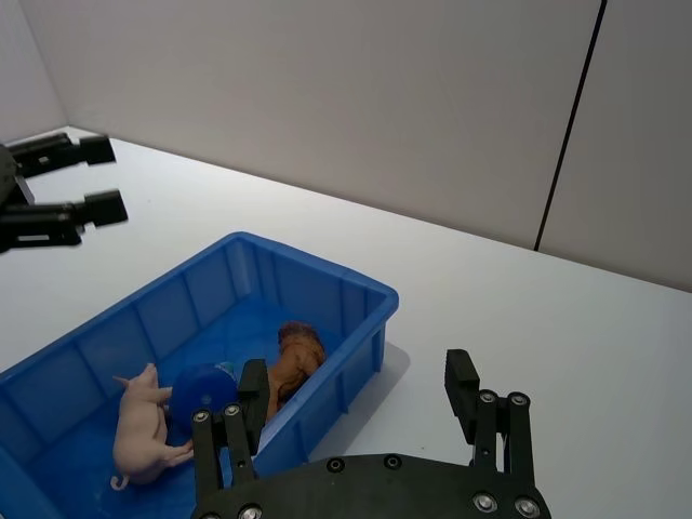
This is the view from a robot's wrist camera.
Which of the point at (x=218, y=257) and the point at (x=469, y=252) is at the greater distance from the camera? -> Probably the point at (x=469, y=252).
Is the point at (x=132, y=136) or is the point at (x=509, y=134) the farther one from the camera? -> The point at (x=132, y=136) is farther.
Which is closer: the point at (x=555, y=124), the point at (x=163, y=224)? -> The point at (x=555, y=124) sits closer.
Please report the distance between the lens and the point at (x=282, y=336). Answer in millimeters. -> It's roughly 346 millimeters from the lens.
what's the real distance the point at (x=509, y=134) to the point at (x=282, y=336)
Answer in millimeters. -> I'd say 315 millimeters.
